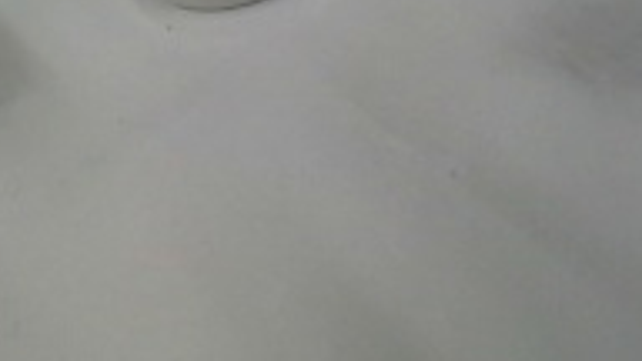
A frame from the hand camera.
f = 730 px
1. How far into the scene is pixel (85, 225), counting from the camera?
284 mm.
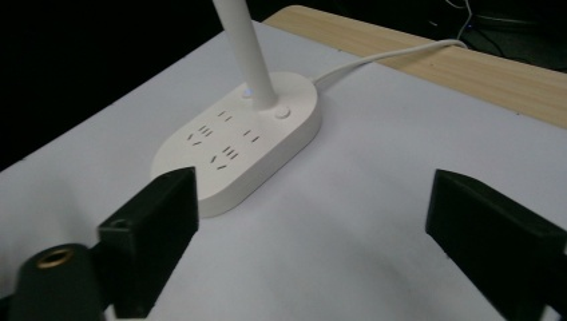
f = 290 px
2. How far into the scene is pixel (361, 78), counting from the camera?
323 mm.
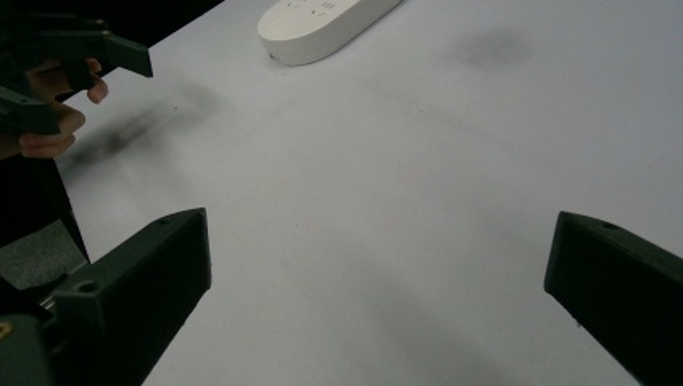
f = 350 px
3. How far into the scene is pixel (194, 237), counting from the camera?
84 mm.
